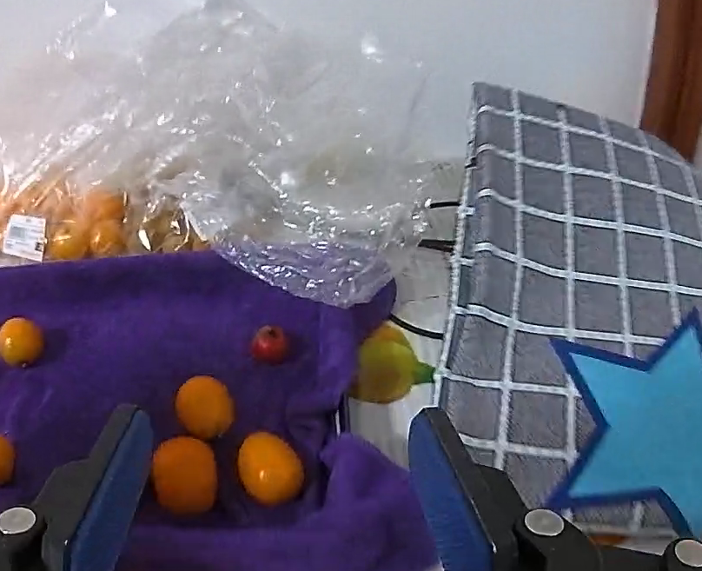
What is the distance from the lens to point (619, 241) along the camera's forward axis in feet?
1.123

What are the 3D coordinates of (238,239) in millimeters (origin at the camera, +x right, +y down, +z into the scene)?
(-77, -32, 359)

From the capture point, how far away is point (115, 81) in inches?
15.96

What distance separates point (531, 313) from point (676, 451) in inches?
4.98

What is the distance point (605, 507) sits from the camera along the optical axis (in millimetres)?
231

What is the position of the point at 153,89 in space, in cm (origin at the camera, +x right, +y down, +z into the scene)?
(-16.3, -16.6, 40.8)

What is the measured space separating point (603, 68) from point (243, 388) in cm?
48.1

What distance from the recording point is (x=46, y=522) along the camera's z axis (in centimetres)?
6.8

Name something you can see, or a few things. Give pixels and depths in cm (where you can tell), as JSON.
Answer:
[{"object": "clear plastic bag", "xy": [182, 96]}, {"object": "white price label", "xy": [22, 232], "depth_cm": 40.9}, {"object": "small red fruit", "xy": [267, 343], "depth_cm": 32.3}, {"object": "blue star", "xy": [669, 427], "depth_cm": 25.9}]

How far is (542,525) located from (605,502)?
0.198 meters

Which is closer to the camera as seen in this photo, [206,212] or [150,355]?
[150,355]

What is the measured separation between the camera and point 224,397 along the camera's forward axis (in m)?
0.284

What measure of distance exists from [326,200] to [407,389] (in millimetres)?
140

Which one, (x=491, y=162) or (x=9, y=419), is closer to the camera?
(x=9, y=419)

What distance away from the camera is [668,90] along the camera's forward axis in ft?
1.547

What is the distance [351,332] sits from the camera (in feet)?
1.019

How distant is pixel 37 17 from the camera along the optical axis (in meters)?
0.390
